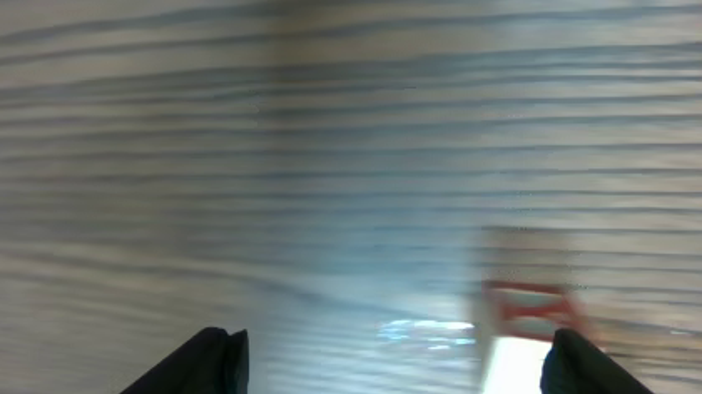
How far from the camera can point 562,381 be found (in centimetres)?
8.4

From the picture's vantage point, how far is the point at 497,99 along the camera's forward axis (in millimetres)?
162

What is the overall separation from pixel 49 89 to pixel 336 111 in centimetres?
9.0

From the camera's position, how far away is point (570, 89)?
15.8 cm

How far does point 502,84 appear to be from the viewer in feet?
0.524

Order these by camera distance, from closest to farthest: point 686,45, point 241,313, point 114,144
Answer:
1. point 686,45
2. point 114,144
3. point 241,313

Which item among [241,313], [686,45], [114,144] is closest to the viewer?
[686,45]

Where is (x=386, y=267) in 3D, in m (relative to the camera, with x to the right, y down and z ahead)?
(0.013, 0.024, 0.189)

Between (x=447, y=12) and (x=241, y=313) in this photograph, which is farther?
(x=241, y=313)

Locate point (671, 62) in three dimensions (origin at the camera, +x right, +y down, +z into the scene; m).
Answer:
(0.094, -0.040, 0.153)

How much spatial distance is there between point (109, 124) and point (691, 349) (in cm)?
21.7

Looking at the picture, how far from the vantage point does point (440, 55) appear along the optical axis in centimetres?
15.8

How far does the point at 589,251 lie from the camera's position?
0.593 feet

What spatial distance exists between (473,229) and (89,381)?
16.2 centimetres

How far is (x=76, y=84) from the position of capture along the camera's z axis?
17.0 centimetres

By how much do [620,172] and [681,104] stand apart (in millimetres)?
27

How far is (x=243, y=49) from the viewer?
0.530 ft

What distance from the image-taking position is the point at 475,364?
204mm

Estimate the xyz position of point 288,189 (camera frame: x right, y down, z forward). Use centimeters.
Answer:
(-2.0, -0.3, 18.0)

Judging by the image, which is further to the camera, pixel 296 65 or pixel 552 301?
pixel 552 301

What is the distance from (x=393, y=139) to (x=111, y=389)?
0.502ft
